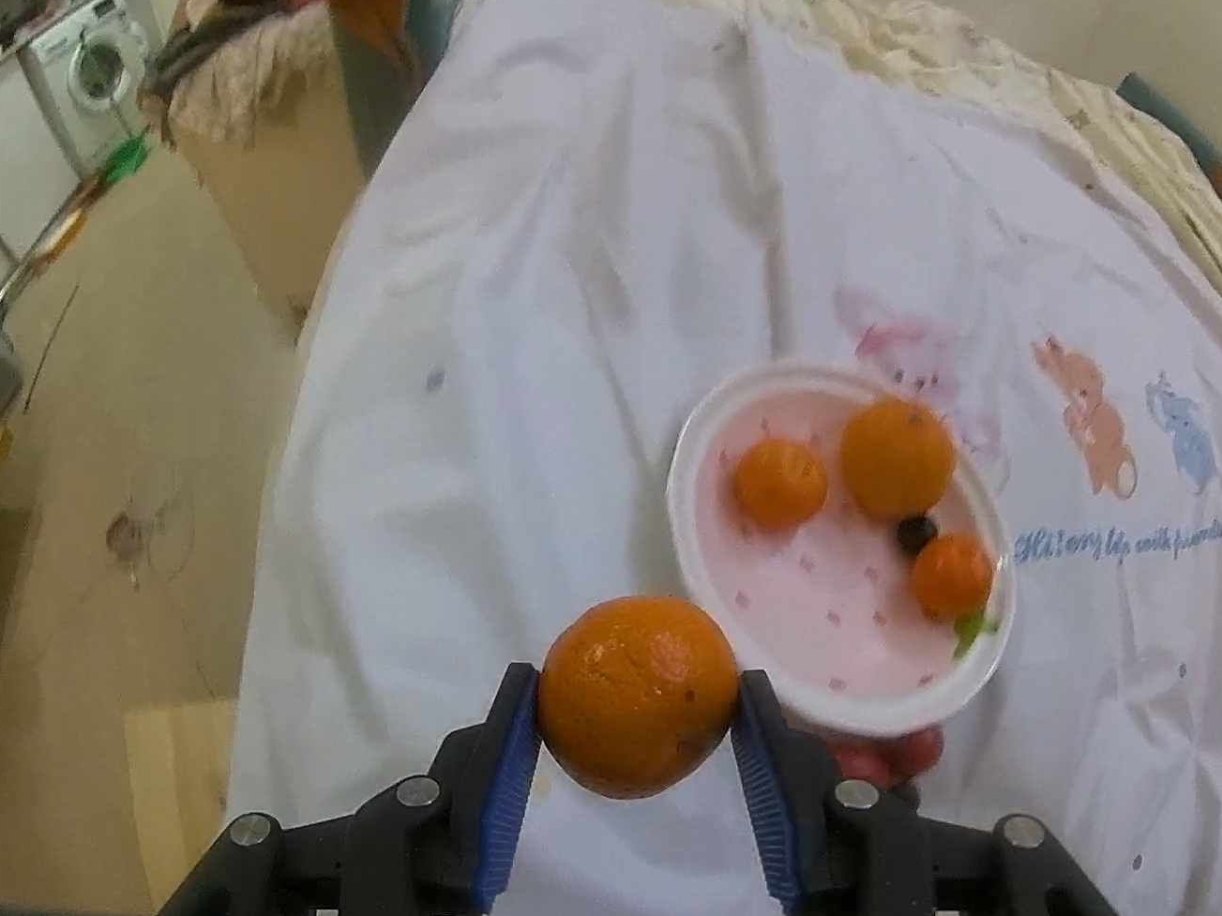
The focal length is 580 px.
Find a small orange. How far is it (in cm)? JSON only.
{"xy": [636, 694], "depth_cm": 10.4}
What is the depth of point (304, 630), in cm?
22.6
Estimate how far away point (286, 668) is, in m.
0.23
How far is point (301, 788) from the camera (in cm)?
19.1
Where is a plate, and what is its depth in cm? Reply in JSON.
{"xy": [895, 697], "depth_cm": 23.9}
